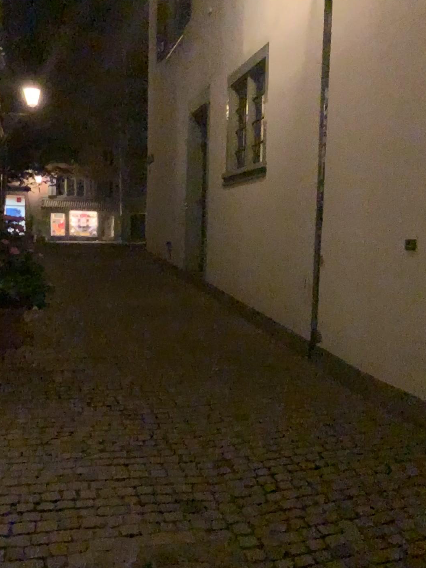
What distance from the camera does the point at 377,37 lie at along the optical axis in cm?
469

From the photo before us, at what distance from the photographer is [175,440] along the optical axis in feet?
13.6

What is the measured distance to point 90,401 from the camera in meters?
4.80

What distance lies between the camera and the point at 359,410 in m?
4.60

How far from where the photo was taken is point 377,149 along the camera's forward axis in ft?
15.4

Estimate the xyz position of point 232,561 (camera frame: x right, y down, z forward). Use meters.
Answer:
(0.09, 1.22, 2.83)

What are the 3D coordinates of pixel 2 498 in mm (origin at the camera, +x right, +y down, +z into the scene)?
(-1059, 1077, 3232)

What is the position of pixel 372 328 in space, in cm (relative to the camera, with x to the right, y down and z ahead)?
(119, 34, 485)

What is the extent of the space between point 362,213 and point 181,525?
2.79 metres

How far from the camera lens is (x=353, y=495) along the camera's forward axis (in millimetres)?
3397

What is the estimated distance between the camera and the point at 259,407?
188 inches

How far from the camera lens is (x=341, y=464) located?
375 centimetres

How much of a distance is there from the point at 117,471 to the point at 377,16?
142 inches

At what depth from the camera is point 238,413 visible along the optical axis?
183 inches
